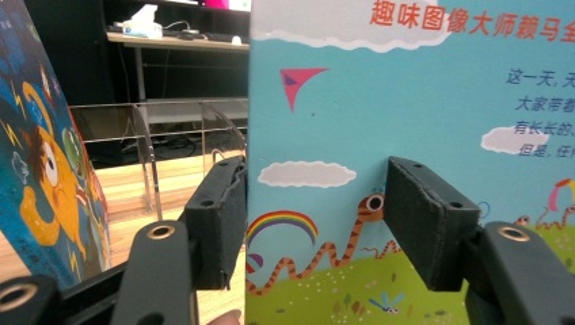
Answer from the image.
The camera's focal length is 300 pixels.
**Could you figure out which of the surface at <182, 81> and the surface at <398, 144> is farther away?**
the surface at <182, 81>

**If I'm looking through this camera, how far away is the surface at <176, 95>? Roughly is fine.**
186 centimeters

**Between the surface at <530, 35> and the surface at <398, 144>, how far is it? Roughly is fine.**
5 centimeters

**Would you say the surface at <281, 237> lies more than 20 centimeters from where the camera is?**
no

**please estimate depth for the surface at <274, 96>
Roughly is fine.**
8 centimeters

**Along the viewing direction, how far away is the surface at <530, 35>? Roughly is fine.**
9 centimeters

